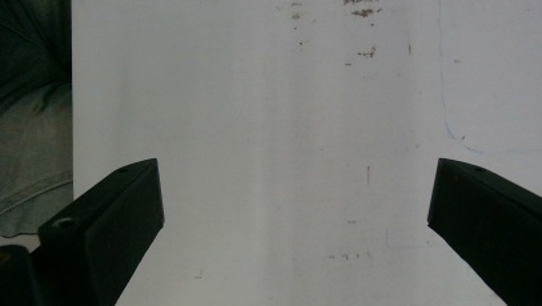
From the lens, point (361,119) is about 23 cm away.
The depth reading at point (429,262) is 23 cm.
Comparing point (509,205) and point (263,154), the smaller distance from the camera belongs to point (509,205).
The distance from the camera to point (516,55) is 23 cm.
